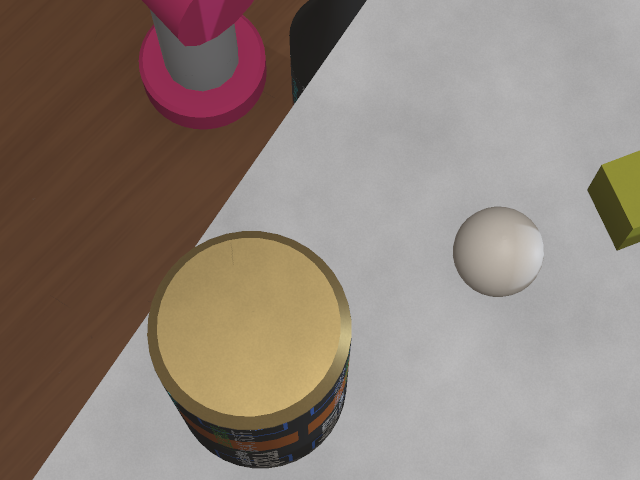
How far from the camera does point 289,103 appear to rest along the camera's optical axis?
115.4 centimetres

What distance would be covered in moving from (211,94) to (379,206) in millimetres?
561

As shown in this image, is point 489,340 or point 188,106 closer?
point 489,340

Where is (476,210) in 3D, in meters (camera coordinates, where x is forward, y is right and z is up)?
(0.583, 0.072, 0.014)

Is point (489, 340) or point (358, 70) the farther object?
point (358, 70)

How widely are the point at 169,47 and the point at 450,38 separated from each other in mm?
486

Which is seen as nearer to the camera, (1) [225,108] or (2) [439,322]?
(2) [439,322]

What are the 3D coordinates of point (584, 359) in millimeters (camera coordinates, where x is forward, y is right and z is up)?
(562, 118, -53)

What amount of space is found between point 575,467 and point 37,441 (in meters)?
0.62

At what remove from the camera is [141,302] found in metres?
1.10

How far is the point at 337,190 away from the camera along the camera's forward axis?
586mm

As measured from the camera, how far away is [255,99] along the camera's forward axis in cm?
114.2

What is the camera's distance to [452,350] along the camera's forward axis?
563 mm

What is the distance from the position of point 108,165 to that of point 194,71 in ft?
0.41

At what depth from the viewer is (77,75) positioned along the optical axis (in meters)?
1.16

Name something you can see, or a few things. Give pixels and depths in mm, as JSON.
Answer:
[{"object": "can", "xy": [253, 346], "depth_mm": 451}]

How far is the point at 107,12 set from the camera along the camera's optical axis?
118.3 cm

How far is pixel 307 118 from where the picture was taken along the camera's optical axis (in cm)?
59.7
